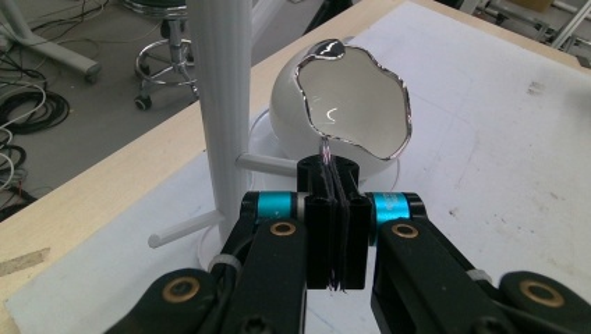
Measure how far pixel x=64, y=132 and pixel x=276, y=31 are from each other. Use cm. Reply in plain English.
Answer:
About 117.4 centimetres apart.
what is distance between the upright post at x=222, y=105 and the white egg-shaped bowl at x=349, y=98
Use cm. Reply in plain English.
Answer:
21.6 centimetres or so.
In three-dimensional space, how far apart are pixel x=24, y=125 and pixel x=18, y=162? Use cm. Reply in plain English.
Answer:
My estimate is 17.9 centimetres.
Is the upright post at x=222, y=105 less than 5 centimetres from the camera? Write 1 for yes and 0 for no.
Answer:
0
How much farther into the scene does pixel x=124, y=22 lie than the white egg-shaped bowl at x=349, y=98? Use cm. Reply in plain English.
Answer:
My estimate is 129.0 centimetres.
